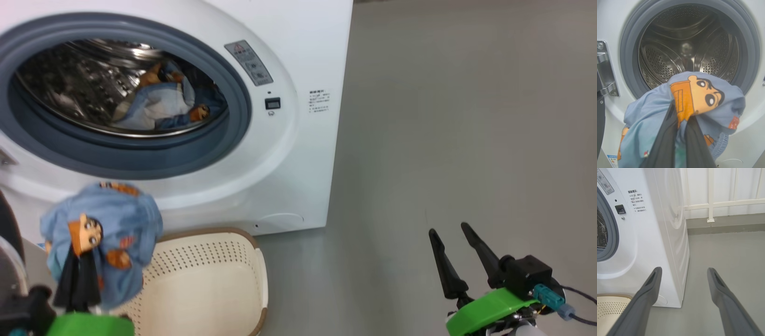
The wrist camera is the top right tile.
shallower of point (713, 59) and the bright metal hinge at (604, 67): The bright metal hinge at (604, 67).
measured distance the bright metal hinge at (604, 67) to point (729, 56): 0.54 m.
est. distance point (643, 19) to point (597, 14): 0.09 m.
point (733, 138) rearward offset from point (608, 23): 0.14 m.
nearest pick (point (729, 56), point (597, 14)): Point (597, 14).
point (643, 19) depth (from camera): 0.22 m.
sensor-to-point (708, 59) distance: 0.60 m.
